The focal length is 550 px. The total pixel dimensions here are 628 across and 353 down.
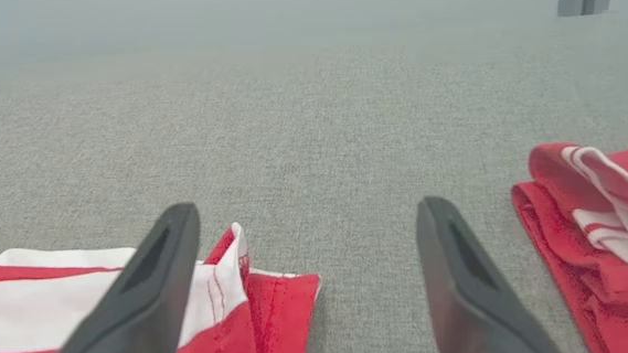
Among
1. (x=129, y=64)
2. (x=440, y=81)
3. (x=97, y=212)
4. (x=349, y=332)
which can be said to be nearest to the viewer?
(x=349, y=332)

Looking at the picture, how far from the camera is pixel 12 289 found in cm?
23.0

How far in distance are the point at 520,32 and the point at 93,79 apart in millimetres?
345

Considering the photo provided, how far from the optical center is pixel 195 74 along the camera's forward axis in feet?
1.40

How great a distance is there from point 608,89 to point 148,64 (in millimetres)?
348

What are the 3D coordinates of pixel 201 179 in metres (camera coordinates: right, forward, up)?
(-0.064, 0.305, -0.002)

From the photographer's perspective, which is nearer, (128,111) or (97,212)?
(97,212)

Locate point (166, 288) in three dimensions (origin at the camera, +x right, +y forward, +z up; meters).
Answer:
(-0.023, 0.084, -0.017)

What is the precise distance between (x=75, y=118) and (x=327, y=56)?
7.58 inches

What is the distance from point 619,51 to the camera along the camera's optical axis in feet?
1.20

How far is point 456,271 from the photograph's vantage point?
90 millimetres

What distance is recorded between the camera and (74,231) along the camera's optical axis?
28.6 centimetres

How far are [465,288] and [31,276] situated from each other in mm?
212

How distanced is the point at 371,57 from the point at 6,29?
73.1cm

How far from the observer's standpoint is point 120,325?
77 millimetres

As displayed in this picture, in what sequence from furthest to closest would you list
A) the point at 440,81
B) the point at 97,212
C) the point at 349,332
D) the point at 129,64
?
the point at 129,64 → the point at 440,81 → the point at 97,212 → the point at 349,332

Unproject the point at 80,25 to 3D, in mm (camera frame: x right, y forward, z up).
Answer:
(-371, 844, 238)

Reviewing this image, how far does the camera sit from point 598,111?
30.8 centimetres

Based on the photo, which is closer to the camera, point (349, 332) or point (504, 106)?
point (349, 332)

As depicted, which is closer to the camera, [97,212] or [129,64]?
[97,212]

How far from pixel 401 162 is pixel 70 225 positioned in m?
0.18

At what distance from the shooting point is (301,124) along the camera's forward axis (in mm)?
335

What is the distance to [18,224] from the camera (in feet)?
0.98
